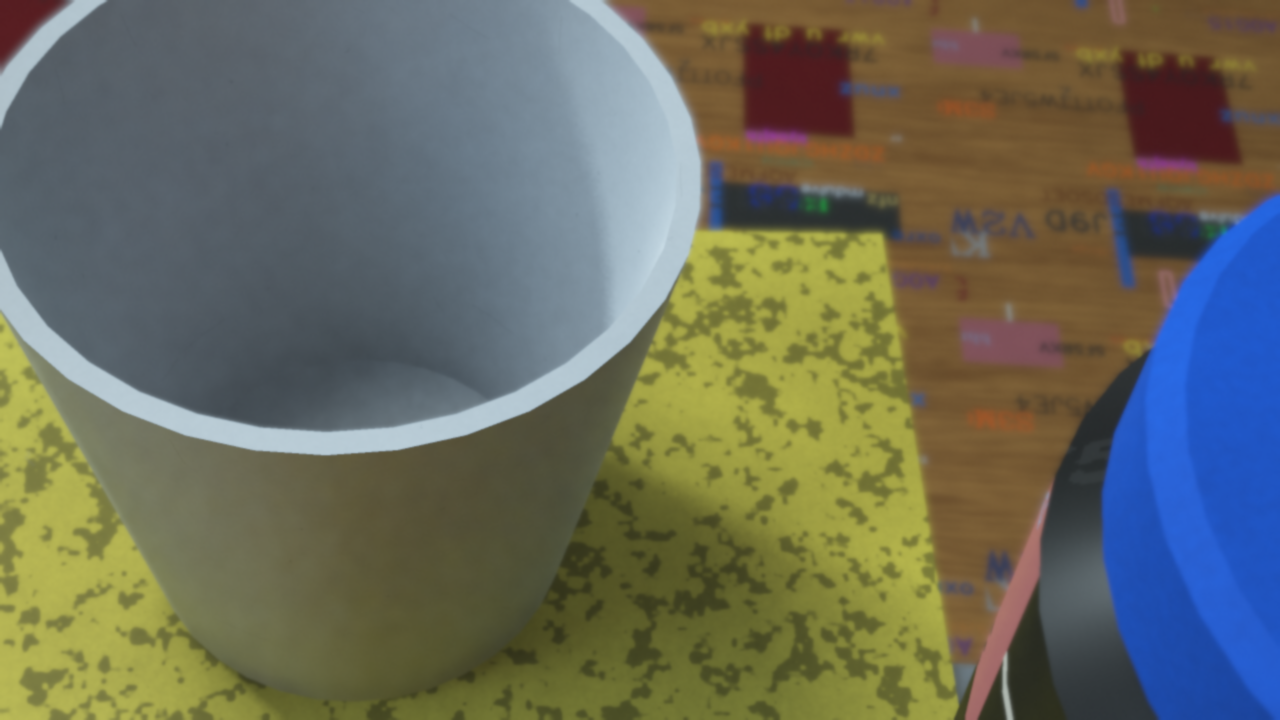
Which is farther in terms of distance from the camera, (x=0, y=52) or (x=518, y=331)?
(x=0, y=52)

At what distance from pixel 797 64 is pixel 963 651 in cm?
46.7

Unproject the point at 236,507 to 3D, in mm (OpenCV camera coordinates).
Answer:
(-46, 17, 228)

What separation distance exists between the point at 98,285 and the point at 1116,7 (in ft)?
4.21

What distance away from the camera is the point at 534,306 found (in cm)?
29.3

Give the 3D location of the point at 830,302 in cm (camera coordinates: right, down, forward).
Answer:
(3.2, -1.0, 33.4)

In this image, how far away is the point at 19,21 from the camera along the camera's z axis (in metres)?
1.36

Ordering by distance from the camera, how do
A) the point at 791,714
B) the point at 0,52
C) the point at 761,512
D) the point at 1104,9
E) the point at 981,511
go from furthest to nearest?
the point at 1104,9 → the point at 0,52 → the point at 981,511 → the point at 761,512 → the point at 791,714

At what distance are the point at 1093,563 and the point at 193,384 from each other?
18.5 cm

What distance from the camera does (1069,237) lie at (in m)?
1.31

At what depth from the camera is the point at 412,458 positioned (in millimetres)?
217

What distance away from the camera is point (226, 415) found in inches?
12.04

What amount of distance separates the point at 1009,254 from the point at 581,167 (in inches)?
41.65

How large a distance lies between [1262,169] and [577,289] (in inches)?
46.18

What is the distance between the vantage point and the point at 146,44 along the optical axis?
26.2cm

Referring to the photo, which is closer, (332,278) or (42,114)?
(42,114)

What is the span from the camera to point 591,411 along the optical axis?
0.23 metres

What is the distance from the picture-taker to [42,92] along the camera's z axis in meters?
0.25

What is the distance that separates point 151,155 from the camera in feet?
0.89

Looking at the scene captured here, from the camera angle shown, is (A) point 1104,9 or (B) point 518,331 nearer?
(B) point 518,331

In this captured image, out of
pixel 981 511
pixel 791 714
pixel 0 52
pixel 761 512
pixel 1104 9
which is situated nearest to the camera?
pixel 791 714

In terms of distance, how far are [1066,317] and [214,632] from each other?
3.450 feet

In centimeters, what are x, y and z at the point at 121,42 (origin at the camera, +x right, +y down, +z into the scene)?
(-6.6, -4.1, 25.8)
